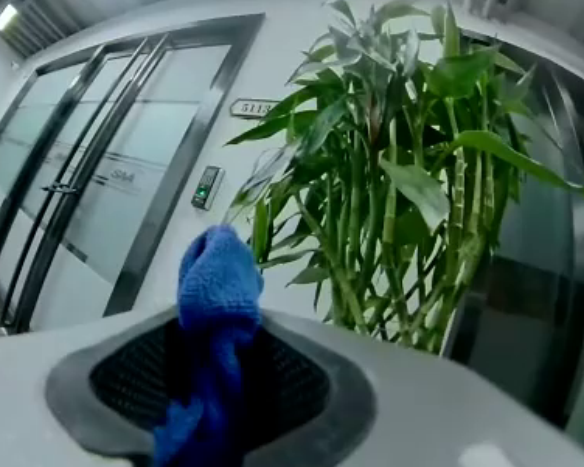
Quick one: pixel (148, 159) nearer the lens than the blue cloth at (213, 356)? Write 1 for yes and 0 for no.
0
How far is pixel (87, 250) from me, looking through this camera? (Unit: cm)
95.4 centimeters
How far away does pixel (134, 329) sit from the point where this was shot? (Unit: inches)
2.8 inches
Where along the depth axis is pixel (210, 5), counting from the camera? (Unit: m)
1.308 meters
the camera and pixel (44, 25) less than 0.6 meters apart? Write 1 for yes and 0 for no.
0
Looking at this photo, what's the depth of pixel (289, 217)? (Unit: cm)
82.1 centimeters
